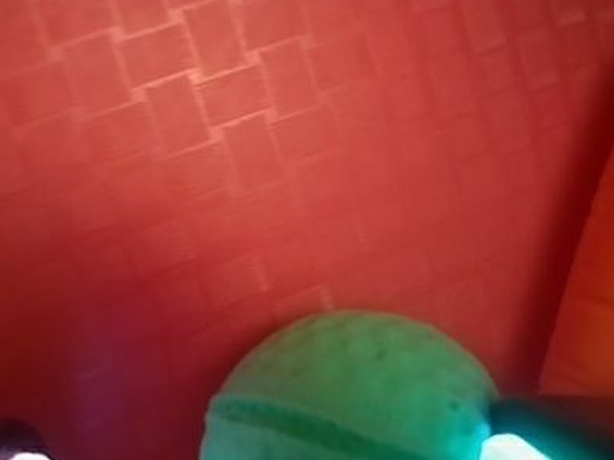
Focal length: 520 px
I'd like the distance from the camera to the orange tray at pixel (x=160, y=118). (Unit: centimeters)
Roughly 7.3 cm.
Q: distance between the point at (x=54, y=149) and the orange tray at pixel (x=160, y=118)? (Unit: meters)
Roughly 0.016 m.
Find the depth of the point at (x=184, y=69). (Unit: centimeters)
Roughly 7.4 cm.
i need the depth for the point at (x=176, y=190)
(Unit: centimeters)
Roughly 7.5 cm.
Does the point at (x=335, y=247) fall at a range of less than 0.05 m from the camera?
No.
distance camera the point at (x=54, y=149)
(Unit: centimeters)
Roughly 6.9 cm.
